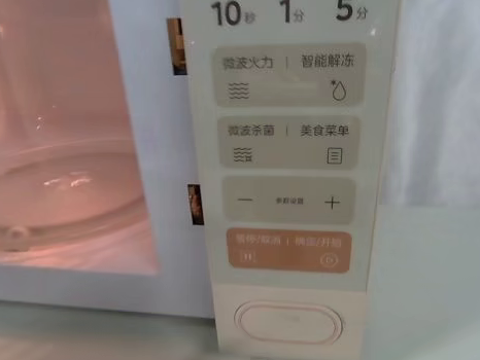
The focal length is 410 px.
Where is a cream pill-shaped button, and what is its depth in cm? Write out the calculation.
Location: (267, 321)
Opposite edges: (235, 319), (340, 326)
Span in the image = √((340 - 235)² + (326 - 319)²) = 105 px
Real span ≈ 5.7 cm
Depth = focal length · real span / span in the image = 410 · 5.7 / 105 = 22.3 cm
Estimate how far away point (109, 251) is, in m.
0.278
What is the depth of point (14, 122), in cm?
48.0
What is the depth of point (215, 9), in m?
0.148
